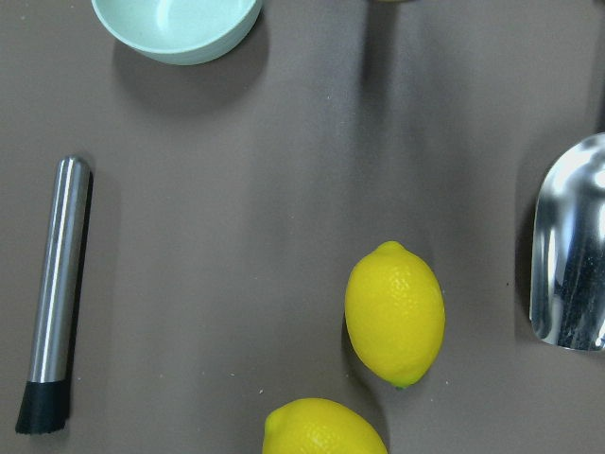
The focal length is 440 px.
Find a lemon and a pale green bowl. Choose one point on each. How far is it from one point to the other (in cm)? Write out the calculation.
Lemon: at (393, 300), depth ≈ 26.5 cm
Pale green bowl: at (175, 32), depth ≈ 36.9 cm
Offset across the image ≈ 26.5 cm
Depth offset = 36.9 - 26.5 = 10.4 cm
Total distance = √(offset across the image² + depth offset²) = √(26.5² + 10.4²) = 28.5 cm
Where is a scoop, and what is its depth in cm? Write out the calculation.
Position in the image: (568, 254)
Opposite edges: (567, 150), (567, 347)
Apparent size = 347 - 150 = 197 px
True size ≈ 13.7 cm
Depth = focal length · true size / apparent size = 440 · 13.7 / 197 = 30.6 cm
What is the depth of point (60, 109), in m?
0.375
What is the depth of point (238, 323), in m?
0.334
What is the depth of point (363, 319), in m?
0.272
